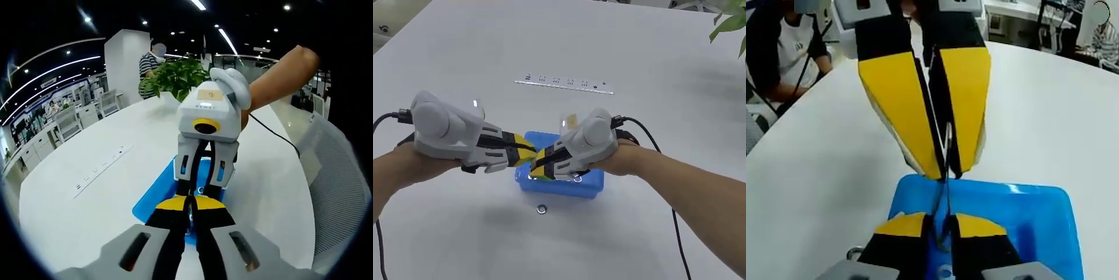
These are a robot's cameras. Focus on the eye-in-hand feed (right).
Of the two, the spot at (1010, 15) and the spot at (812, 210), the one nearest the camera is the spot at (812, 210).
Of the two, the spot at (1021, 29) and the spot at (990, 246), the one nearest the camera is the spot at (990, 246).
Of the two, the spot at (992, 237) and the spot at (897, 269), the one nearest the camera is the spot at (897, 269).
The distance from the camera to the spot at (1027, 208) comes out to 145mm.
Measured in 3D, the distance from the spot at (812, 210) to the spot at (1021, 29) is 2807mm.
